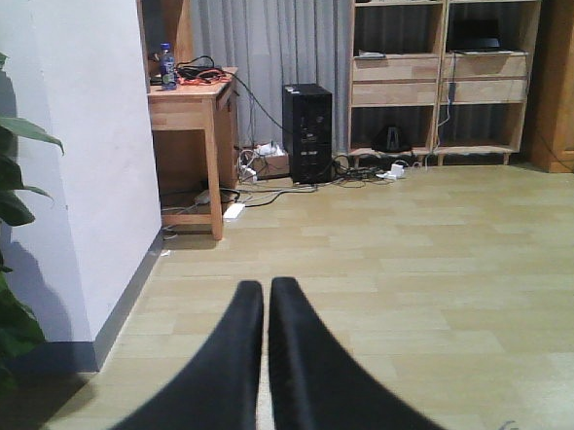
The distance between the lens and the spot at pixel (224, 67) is 3.24 m.
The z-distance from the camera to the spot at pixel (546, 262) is 2.14 m.
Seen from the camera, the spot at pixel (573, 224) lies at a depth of 2.52 m.
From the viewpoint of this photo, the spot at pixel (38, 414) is 1.34 m away.
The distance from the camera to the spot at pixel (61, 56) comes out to 1.26 m.
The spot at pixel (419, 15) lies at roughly 3.39 m from the camera.
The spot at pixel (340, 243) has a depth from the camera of 2.32 m.
